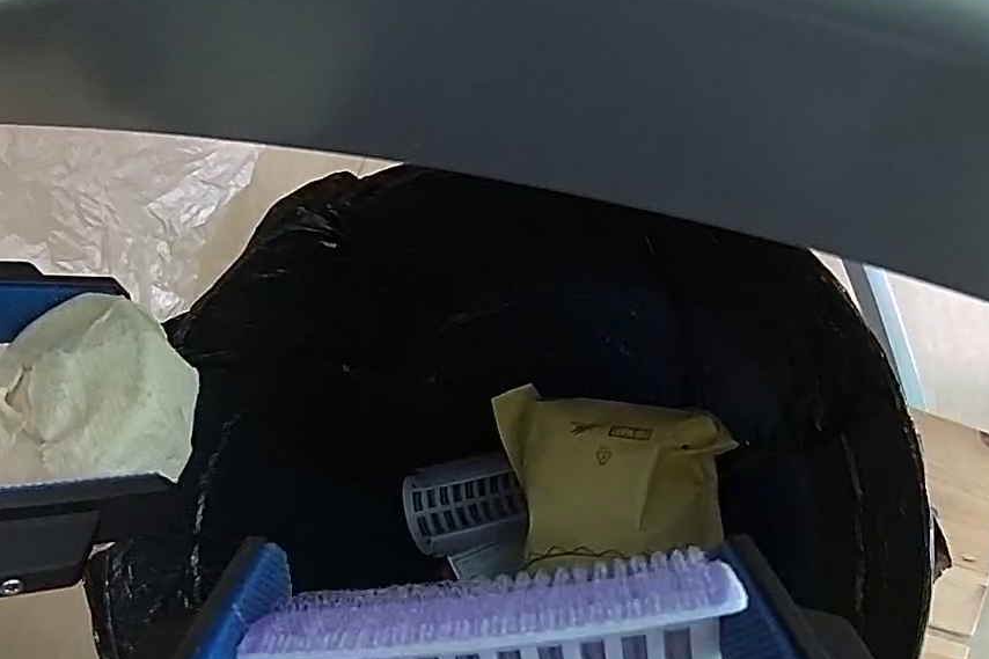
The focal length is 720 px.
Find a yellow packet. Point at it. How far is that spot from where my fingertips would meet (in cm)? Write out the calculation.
Where the fingertips would meet: at (507, 575), depth ≈ 12.9 cm
Yellow packet: at (616, 477), depth ≈ 25.0 cm
Forward = object depth − fingertip depth = 25.0 − 12.9 = 12.1 cm
Right of the fingertips ≈ 4.0 cm
Down from the fingertips ≈ -0.1 cm
Distance = √(forward² + right² + down²) = √(12.1² + 4.0² + (-0.1)²) = 12.7 cm
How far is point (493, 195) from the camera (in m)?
0.218
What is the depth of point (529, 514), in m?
0.260
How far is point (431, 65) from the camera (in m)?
0.065
